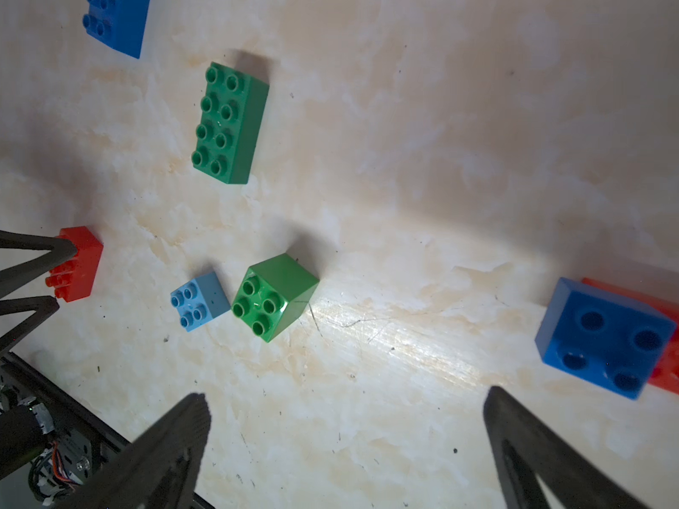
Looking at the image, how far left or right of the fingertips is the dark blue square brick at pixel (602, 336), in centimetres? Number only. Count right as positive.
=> 9.8
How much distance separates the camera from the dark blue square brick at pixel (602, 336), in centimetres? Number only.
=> 10.9
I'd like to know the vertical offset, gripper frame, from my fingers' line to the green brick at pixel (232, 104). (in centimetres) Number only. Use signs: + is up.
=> 8.2
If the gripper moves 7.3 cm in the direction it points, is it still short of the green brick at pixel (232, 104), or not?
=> Yes
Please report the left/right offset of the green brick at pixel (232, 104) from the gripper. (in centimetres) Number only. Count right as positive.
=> -7.2
